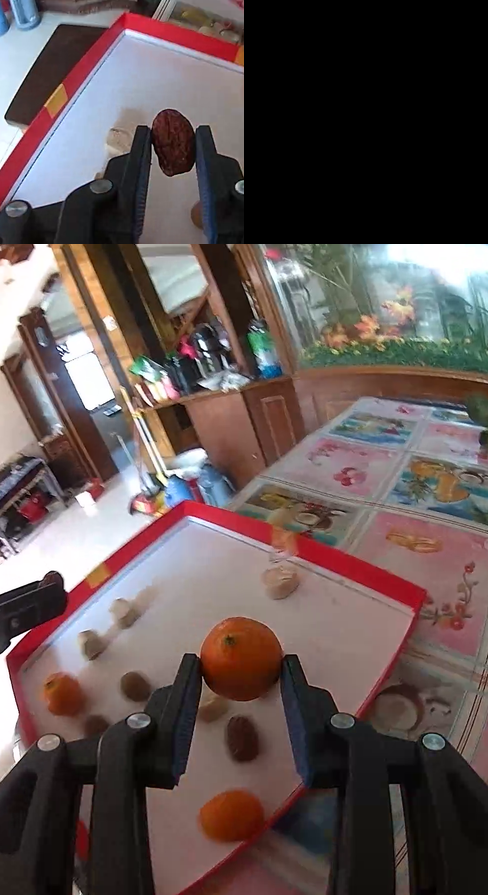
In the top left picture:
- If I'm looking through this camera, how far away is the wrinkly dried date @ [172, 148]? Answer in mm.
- 114 mm.
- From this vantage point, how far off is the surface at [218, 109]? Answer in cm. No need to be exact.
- 24 cm.
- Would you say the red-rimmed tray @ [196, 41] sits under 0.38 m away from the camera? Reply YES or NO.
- YES.
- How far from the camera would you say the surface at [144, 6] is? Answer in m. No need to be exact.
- 0.35 m.
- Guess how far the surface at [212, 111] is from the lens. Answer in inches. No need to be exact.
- 9 in.
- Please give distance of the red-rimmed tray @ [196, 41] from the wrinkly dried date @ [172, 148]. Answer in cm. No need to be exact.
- 18 cm.
